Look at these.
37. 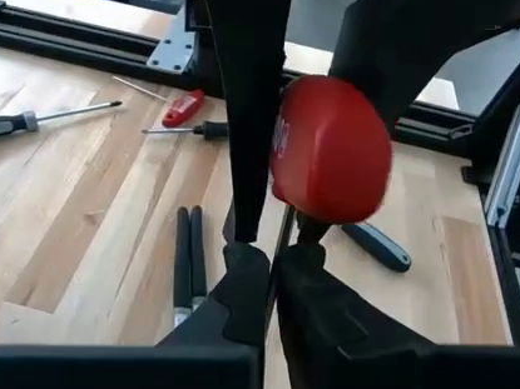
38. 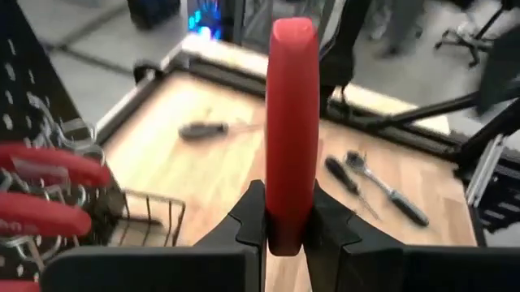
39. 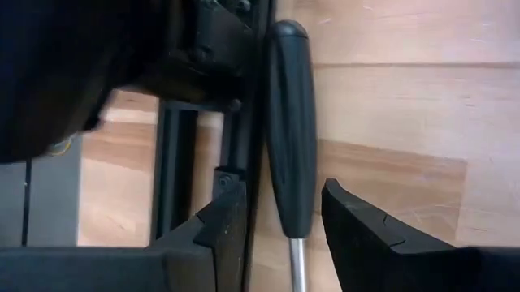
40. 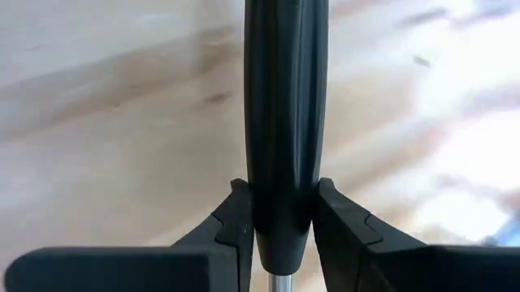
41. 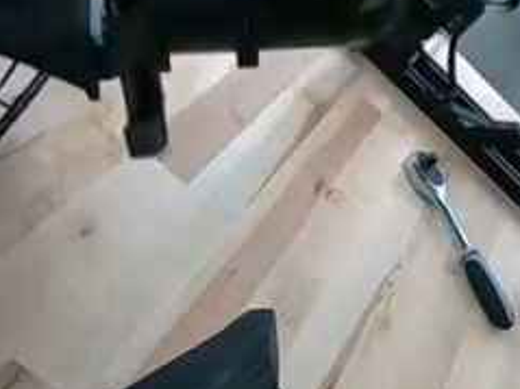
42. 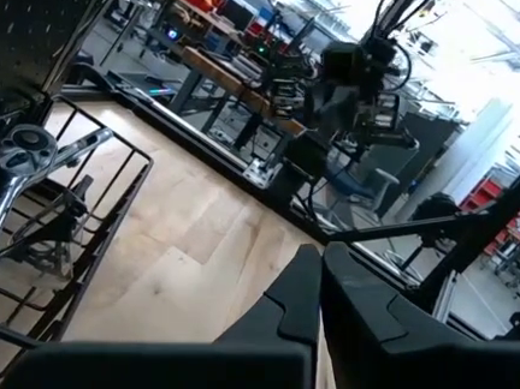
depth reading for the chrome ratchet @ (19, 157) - 27 cm.
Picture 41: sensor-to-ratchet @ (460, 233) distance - 67 cm.
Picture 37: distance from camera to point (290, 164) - 9 cm.
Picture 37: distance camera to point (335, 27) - 230 cm.
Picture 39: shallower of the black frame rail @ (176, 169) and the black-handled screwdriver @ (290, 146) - The black-handled screwdriver.
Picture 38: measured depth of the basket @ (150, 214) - 43 cm.
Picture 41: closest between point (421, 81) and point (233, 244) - Point (233, 244).
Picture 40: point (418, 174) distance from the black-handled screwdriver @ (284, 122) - 18 cm.
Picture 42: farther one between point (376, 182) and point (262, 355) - Point (376, 182).
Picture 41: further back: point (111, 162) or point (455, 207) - Point (455, 207).
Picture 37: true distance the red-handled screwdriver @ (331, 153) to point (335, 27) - 245 cm.
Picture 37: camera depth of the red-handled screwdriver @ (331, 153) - 8 cm.
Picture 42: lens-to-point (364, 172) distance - 379 cm.
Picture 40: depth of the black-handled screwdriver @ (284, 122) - 8 cm.
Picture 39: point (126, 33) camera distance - 6 cm.
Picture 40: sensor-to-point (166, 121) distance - 12 cm.
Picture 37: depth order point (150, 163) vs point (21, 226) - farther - Point (150, 163).
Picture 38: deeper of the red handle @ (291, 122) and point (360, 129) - Point (360, 129).
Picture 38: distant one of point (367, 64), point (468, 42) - Point (468, 42).
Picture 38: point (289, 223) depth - 8 cm.
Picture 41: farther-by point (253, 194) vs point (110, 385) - 15 cm.
